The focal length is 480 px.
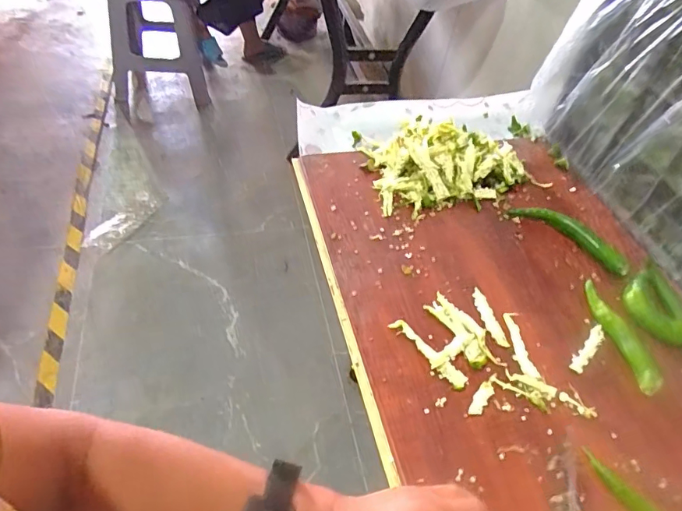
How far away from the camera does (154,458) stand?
0.334 meters

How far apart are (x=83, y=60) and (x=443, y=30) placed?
1494mm

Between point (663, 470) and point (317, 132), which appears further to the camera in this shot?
point (317, 132)

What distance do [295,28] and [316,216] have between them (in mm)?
1896

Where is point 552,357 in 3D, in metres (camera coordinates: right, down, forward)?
(0.211, 0.103, 0.482)

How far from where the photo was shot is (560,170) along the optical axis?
2.281ft

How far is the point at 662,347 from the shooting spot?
49.8 cm

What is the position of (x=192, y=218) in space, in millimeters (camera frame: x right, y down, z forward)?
(-469, -117, 1513)

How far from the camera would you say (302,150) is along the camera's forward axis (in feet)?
2.206

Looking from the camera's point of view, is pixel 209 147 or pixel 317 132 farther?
pixel 209 147

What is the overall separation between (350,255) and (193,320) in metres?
0.883

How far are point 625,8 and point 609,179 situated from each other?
20.0 cm

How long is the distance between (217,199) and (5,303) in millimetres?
656

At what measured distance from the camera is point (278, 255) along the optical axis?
136.9cm

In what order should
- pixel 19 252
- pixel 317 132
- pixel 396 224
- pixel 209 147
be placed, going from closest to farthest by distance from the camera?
1. pixel 396 224
2. pixel 317 132
3. pixel 19 252
4. pixel 209 147

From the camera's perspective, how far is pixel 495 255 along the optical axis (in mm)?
567

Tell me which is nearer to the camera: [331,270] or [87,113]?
[331,270]

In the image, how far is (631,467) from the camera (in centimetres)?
41.7

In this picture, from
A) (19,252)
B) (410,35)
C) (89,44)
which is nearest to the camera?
(19,252)

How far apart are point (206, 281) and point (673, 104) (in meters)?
1.136

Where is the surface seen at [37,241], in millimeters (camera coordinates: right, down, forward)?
(-878, -39, 1380)

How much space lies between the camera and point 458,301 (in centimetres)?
51.4

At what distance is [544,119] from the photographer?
28.34 inches
